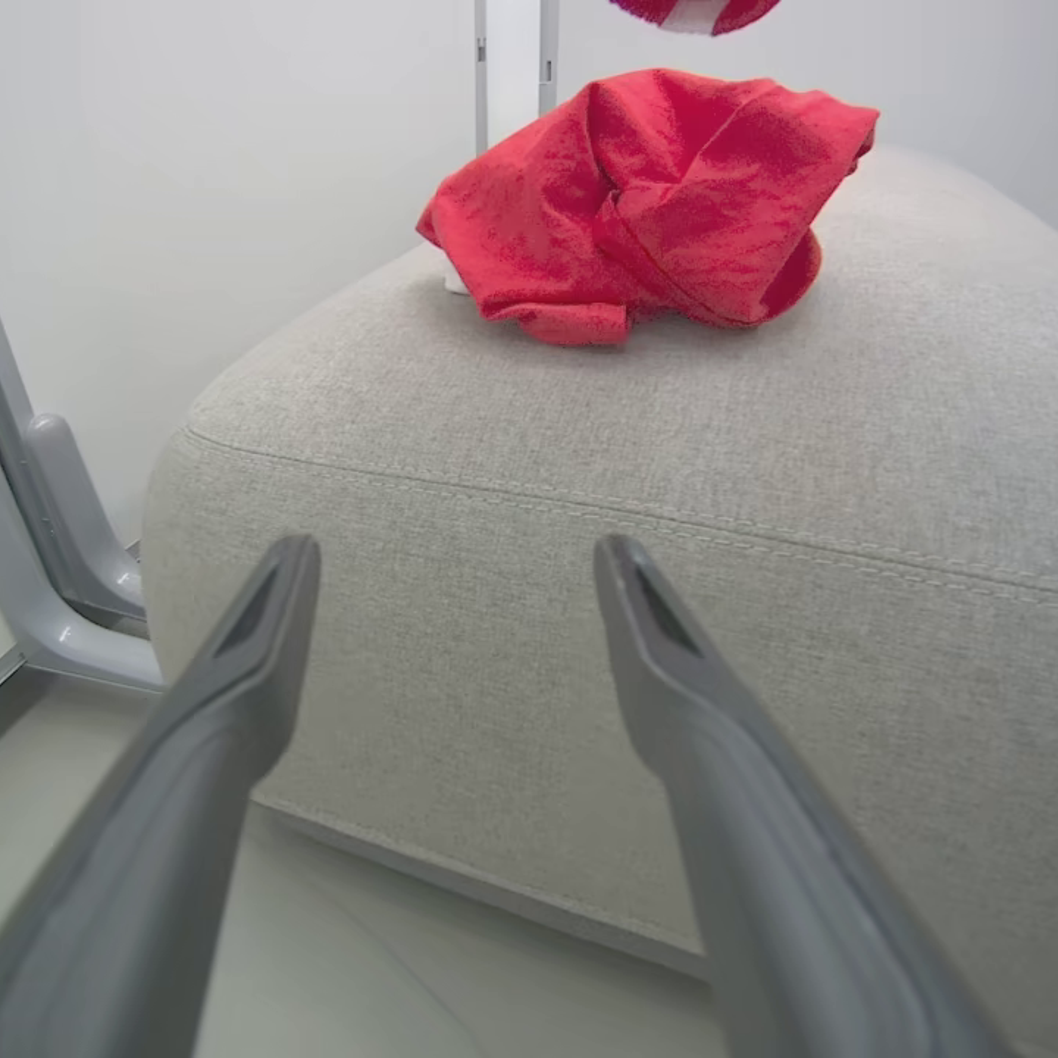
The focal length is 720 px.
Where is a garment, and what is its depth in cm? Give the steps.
Location: (629, 215)
Edge pixels: (422, 233), (841, 180)
Size in pixels = √((841 - 422)² + (233 - 180)²) = 422 px
Real size ≈ 20.3 cm
Depth = focal length · real size / size in pixels = 720 · 20.3 / 422 = 34.6 cm
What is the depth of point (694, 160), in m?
0.34
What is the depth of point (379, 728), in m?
0.34
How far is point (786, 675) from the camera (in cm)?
25.0
